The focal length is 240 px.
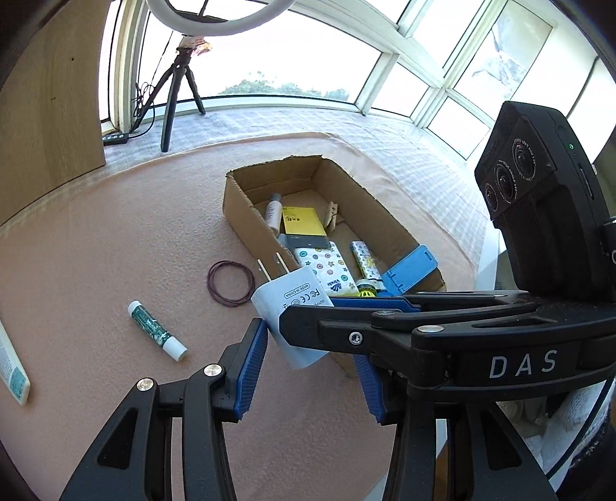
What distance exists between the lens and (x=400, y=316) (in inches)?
2.73

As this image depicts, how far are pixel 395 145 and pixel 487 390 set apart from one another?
2.929 ft

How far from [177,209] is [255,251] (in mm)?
126

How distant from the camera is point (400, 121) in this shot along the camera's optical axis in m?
1.138

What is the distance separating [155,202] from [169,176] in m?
0.060

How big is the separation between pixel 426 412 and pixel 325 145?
0.558 m

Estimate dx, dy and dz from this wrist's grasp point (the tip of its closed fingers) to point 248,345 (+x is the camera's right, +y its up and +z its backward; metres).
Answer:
(-0.025, 0.000, 0.039)

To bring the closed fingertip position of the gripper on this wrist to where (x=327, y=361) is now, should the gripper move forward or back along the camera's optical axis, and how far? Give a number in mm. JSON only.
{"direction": "forward", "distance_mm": 97}

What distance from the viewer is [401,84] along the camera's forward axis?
0.925 m

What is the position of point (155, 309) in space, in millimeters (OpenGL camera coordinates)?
(-150, -45, -193)

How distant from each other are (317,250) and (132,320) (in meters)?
0.211

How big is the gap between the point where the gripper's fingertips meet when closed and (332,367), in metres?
0.121

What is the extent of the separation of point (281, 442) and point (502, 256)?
2.736ft

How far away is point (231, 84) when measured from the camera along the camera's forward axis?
1.553 feet

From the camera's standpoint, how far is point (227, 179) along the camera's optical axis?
0.239 metres

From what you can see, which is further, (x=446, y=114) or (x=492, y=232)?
(x=446, y=114)

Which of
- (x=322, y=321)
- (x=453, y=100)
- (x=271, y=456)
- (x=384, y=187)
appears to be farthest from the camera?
(x=453, y=100)

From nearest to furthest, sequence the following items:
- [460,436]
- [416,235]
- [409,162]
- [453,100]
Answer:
[460,436] → [416,235] → [409,162] → [453,100]

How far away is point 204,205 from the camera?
285 millimetres

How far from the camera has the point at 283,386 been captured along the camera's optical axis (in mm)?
198

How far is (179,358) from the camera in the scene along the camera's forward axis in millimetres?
170

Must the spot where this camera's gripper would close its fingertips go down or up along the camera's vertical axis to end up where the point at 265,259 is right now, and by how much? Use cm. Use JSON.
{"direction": "up", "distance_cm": 3.9}

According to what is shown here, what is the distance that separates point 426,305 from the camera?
116mm

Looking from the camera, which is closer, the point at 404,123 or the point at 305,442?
the point at 305,442

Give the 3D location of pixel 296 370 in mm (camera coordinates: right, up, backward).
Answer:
(-13, -103, -211)

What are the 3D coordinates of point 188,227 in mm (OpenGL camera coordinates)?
(-146, 42, -258)

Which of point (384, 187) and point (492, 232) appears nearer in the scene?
point (384, 187)
